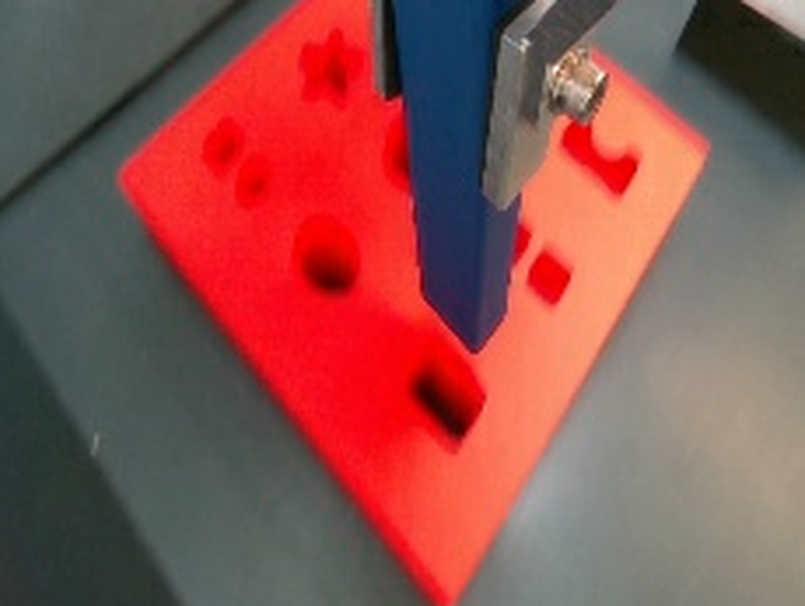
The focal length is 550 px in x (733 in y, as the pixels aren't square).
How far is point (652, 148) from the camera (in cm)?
30.4
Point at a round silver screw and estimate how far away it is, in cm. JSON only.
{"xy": [575, 85], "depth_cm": 11.4}
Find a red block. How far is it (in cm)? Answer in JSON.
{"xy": [278, 190], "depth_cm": 28.5}
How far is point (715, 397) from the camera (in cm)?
30.2
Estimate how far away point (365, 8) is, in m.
0.335
